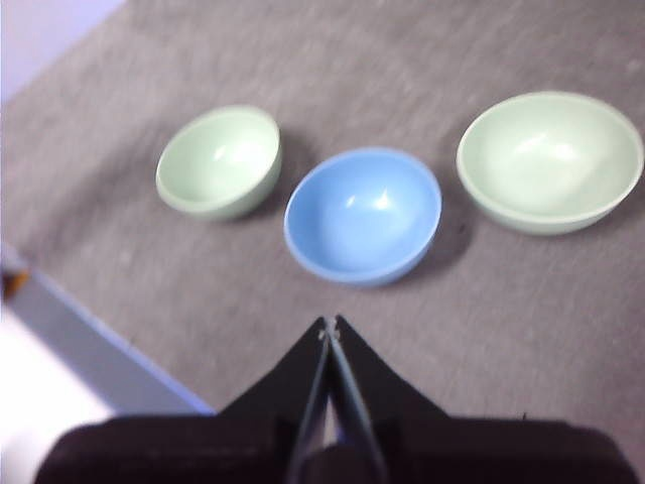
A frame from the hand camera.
Is the blue bowl more than 6 cm wide, edge to edge? (Y/N) -> Y
what is distance of the blue bowl to the camera -> 44.2 cm
